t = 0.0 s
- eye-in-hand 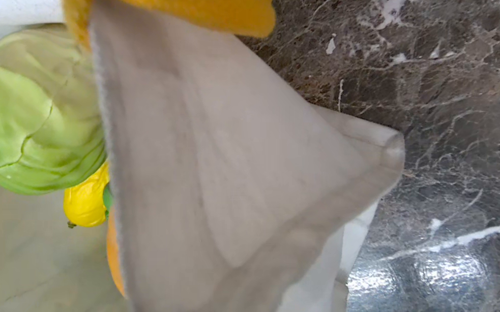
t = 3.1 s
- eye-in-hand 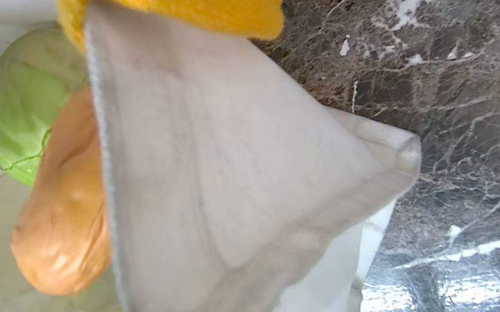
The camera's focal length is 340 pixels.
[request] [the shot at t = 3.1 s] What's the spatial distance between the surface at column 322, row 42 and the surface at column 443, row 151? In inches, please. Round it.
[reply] 4 inches
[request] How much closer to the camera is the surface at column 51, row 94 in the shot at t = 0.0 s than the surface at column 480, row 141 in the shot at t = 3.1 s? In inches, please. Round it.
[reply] 3 inches
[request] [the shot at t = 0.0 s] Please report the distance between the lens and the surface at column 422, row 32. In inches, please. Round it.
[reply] 10 inches
